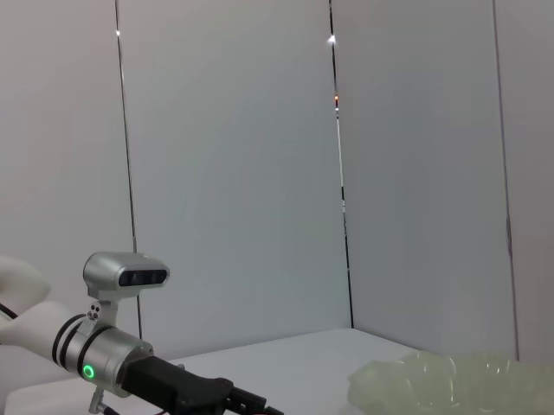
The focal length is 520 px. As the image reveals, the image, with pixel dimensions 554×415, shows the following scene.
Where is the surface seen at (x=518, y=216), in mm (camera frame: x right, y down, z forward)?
(286, 10, 643)

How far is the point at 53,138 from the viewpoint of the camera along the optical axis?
2.713ft

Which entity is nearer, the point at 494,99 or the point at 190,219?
the point at 494,99

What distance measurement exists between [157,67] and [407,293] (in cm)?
56.1

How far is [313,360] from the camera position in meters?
0.82

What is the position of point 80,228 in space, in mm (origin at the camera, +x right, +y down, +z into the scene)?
(-323, 32, 843)

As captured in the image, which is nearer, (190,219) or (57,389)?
(57,389)

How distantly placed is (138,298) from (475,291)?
52.9 cm

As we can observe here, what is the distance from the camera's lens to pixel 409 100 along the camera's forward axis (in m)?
0.81

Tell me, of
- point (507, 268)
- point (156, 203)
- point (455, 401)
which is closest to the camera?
point (455, 401)

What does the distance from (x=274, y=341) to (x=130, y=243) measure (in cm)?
31.1

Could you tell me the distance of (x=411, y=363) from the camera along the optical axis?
0.62m

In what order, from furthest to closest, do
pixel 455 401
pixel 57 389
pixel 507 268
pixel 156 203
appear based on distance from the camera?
pixel 156 203 → pixel 57 389 → pixel 507 268 → pixel 455 401

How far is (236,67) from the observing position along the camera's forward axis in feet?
3.08

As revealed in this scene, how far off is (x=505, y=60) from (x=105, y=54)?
60.1 cm

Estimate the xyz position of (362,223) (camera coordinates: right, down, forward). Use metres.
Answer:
(0.146, 0.027, 0.964)

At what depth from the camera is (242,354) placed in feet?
2.90

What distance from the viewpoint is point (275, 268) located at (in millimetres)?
967

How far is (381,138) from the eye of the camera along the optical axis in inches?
35.03

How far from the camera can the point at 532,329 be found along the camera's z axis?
63.6 centimetres

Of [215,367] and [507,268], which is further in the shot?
[215,367]

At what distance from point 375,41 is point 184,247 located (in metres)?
0.48

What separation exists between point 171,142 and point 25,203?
24.6cm
